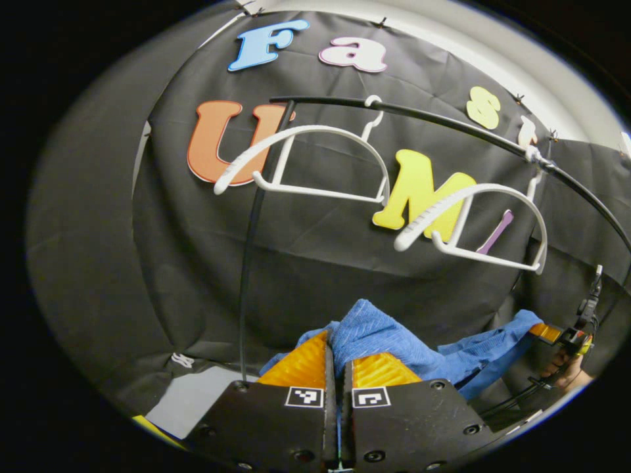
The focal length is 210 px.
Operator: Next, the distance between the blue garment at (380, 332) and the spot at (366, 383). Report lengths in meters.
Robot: 0.047
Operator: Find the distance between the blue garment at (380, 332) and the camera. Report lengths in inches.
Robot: 4.4
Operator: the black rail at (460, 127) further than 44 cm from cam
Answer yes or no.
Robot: No.
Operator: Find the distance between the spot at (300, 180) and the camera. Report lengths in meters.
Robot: 0.534
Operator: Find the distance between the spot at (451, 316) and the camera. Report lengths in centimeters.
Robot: 72.0
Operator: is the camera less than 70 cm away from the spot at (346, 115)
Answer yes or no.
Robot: Yes.
